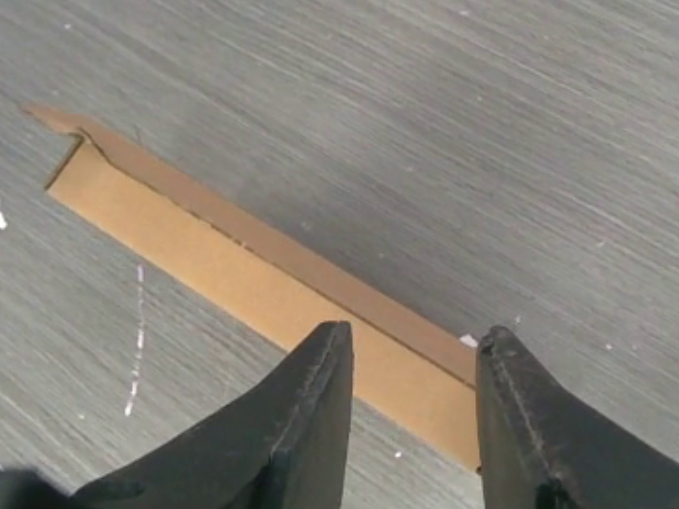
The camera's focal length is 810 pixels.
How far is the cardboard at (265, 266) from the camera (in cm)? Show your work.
Real size ~ 3.2 cm
Endpoints: (234, 315), (284, 237)
Size in the image = sqrt((284 - 234)**2 + (315 - 237)**2) = 93 px
Distance from the camera = focal length * real size / size in the image = 810 * 3.2 / 93 = 27.9 cm
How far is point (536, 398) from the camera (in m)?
0.104
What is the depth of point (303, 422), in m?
0.095
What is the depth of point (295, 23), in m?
0.467
